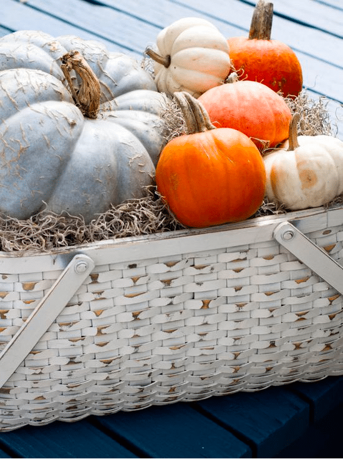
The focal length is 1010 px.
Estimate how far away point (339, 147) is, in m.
0.982
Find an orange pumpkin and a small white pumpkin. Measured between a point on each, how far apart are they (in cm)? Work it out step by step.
Orange pumpkin: at (211, 175), depth ≈ 92.9 cm
Small white pumpkin: at (190, 57), depth ≈ 111.1 cm
Gap in the image plane ≈ 14.0 cm
Depth gap = 111.1 - 92.9 = 18.2 cm
Total distance = sqrt(gap in the image plane^2 + depth gap^2) = sqrt(14.0^2 + 18.2^2) = 23.0 cm
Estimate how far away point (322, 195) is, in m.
0.967
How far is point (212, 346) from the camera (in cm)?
99.2
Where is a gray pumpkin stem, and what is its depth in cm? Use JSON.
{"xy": [87, 83], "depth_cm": 98.1}
